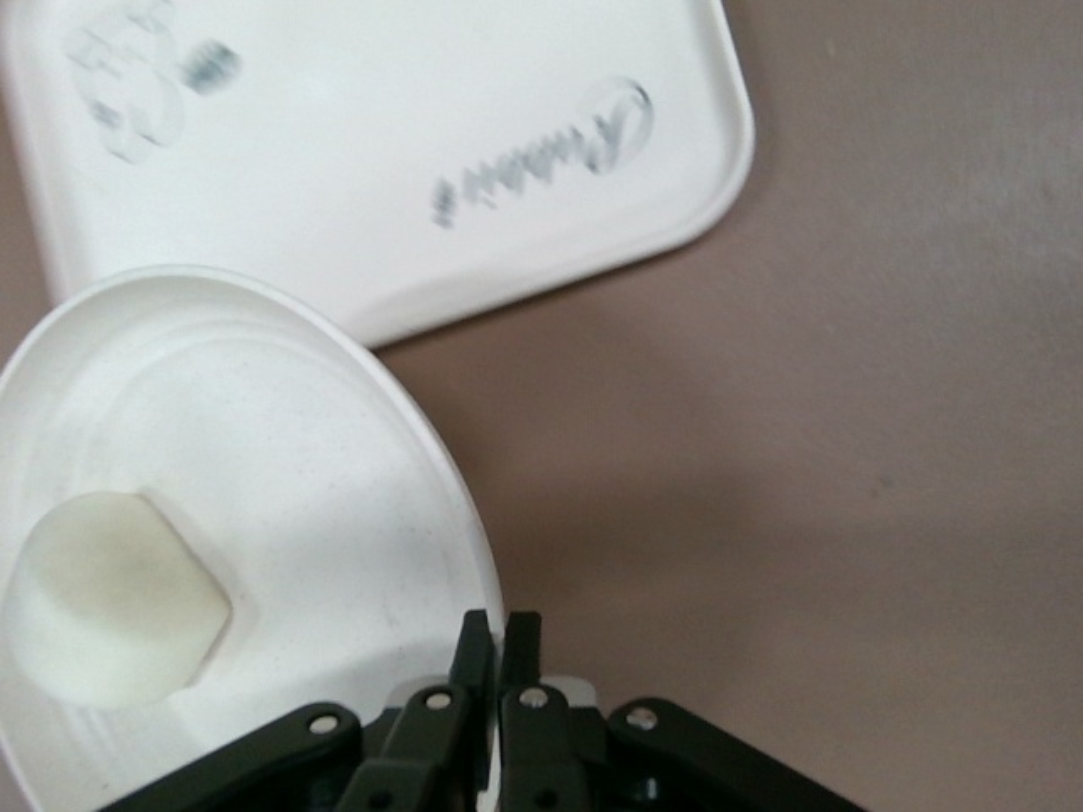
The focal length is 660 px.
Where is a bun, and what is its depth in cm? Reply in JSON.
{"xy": [112, 591], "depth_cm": 19.6}
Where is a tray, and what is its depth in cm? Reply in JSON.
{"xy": [423, 137], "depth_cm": 24.6}
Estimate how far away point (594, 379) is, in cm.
23.2
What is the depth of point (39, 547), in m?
0.196
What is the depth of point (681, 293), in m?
0.221
